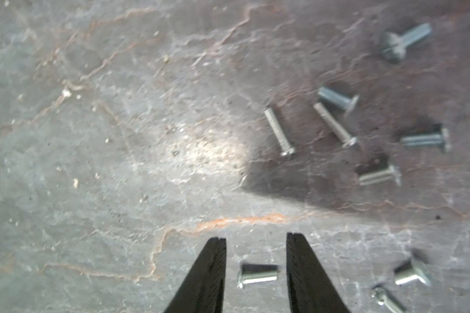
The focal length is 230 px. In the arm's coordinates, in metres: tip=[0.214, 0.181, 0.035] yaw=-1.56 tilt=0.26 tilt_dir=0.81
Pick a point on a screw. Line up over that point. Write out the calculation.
Screw: pixel (340, 132)
Where the gripper would land: (267, 210)
Error right in the image ≈ 0.032 m
Error up in the image ≈ 0.044 m
Image right, in the arm's axes = (cos(yaw), sin(yaw)) = (cos(-1.56), sin(-1.56)) = (0.011, -1.000)
Image up, in the arm's axes = (-sin(yaw), cos(yaw)) = (1.000, 0.011)
Move = error right * image right + error up * image up = 0.032 * (0.011, -1.000) + 0.044 * (1.000, 0.011) = (0.044, -0.032) m
Goal = tip + move = (0.214, 0.181) + (0.044, -0.032) = (0.258, 0.149) m
Distance to move = sqrt(0.044^2 + (-0.032)^2) = 0.054 m
Lined up before the move (within 0.02 m)? 0.054 >= 0.02, so no
